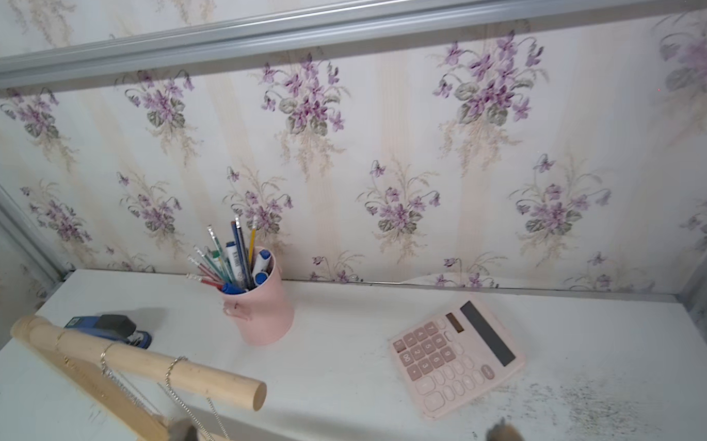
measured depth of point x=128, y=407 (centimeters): 36
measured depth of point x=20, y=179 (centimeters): 62
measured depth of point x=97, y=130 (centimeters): 54
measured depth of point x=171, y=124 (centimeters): 52
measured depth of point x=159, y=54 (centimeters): 42
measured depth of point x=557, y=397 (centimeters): 43
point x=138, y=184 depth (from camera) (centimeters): 59
